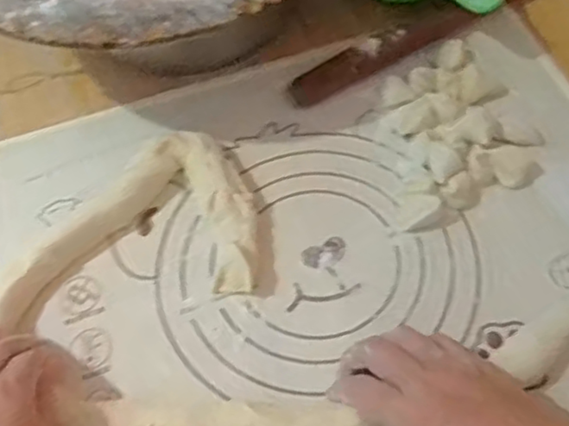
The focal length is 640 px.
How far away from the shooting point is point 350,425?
1.250 ft

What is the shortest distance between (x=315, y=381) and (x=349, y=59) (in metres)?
0.273

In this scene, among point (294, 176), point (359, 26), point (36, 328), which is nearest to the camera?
point (36, 328)

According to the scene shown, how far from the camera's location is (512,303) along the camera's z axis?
446 mm

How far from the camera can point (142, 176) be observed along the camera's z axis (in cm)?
49.4

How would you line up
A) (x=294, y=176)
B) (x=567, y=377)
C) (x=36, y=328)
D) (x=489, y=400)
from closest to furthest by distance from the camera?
(x=489, y=400)
(x=567, y=377)
(x=36, y=328)
(x=294, y=176)

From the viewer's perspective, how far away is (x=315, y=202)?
50.2 cm

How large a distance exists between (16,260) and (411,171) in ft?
1.002

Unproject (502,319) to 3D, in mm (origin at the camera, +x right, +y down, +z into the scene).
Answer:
(152, 74, 443)

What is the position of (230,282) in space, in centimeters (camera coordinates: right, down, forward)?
(-3.8, 4.9, 45.7)

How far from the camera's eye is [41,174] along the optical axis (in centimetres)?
53.5

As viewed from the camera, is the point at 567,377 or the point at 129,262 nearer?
the point at 567,377

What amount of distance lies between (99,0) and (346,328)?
0.930ft

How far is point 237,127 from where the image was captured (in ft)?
1.795

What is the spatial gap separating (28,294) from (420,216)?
0.289 m

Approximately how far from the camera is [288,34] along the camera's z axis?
60.4 centimetres

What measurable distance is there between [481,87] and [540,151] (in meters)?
0.077

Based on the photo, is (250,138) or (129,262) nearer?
(129,262)

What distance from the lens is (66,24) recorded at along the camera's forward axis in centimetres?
43.5

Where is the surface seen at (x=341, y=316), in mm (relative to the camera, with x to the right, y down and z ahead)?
(40, 73, 450)

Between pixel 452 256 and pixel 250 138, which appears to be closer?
pixel 452 256

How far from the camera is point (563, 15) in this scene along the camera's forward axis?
58.4 cm

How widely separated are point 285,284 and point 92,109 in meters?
0.242
